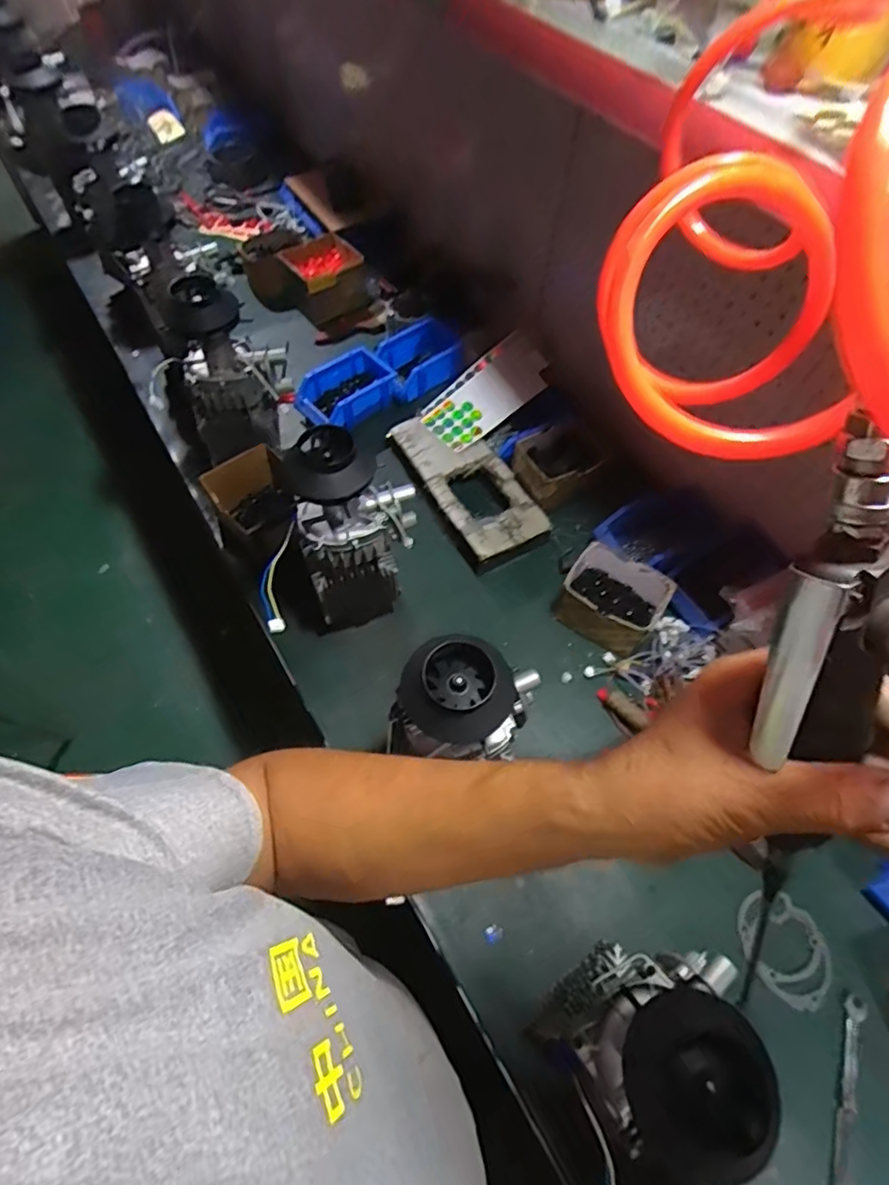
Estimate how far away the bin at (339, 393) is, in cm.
114.6
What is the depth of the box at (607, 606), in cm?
90.2
